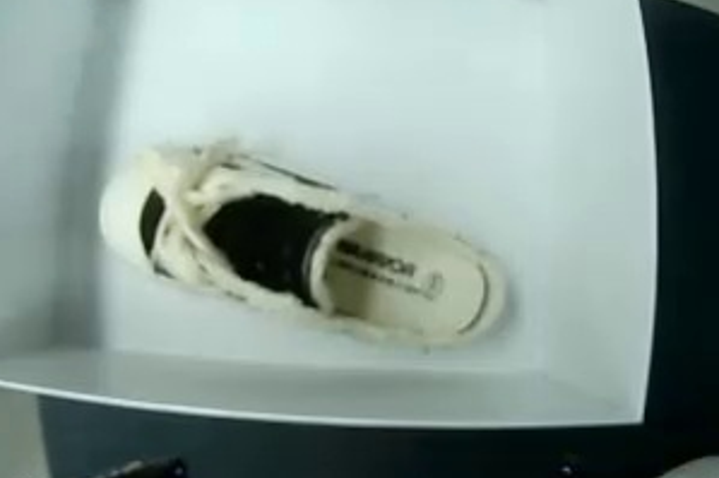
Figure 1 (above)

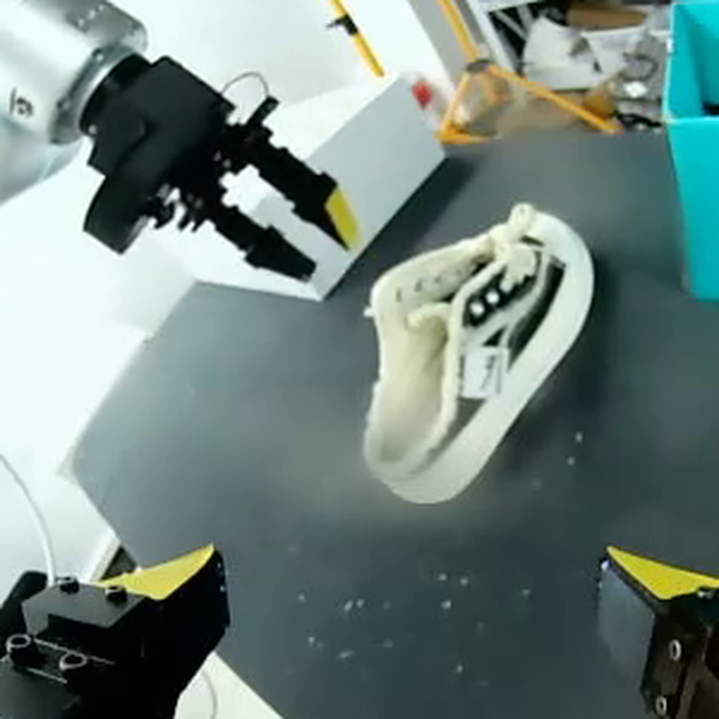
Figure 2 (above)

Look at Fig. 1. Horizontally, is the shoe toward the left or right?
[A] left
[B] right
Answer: [A] left
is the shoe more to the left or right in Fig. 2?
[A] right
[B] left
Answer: [A] right
